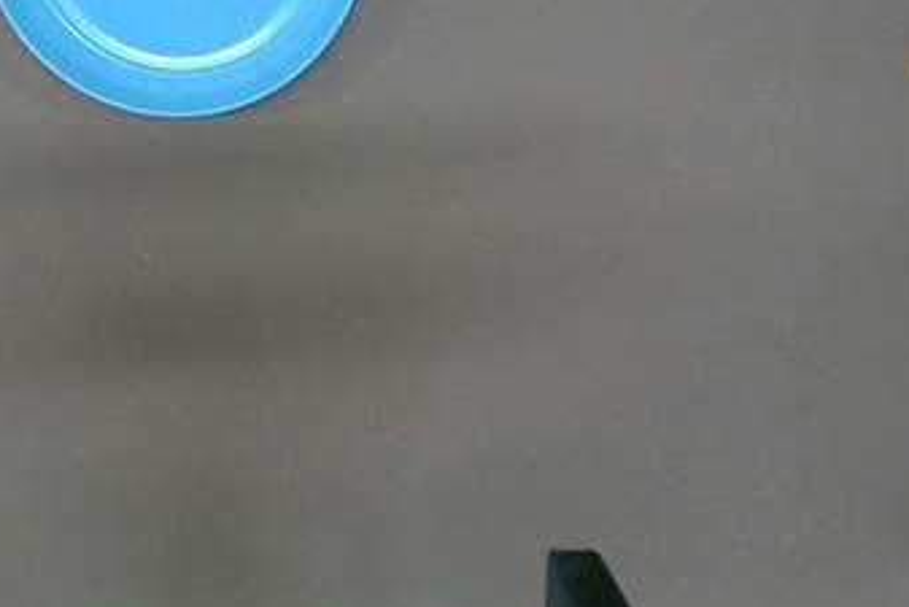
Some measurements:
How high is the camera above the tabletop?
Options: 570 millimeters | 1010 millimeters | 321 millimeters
570 millimeters
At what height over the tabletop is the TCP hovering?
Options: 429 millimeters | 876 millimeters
429 millimeters
